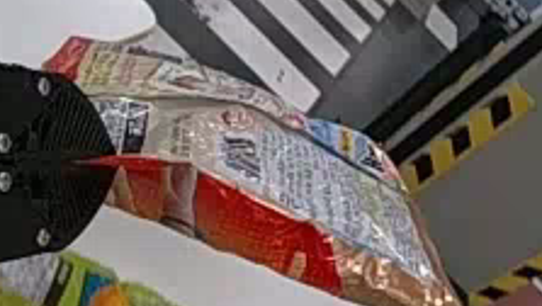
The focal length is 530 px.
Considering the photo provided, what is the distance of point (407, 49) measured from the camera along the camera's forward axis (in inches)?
188.63

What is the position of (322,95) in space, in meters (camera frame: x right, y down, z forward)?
(0.269, -0.301, 2.793)

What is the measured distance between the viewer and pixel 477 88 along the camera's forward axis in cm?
126.9

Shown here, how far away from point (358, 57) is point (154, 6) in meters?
1.81

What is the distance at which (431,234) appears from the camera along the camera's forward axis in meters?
2.28

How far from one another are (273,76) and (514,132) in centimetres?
110.3

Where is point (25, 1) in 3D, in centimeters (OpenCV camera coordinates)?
(-21.3, -13.2, 45.9)

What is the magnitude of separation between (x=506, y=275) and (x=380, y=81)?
5.778 ft

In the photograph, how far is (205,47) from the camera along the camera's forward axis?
7.470ft

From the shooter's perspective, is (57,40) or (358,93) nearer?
(57,40)

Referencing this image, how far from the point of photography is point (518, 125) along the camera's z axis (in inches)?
78.33

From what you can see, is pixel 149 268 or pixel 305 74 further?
pixel 305 74

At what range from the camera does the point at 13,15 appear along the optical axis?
0.44 metres

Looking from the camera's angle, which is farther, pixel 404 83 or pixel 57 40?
pixel 404 83

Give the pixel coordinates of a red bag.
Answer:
(273, 197)

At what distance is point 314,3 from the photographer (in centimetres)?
375.7

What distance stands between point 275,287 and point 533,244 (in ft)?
6.57

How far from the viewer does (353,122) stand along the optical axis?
2.85 meters
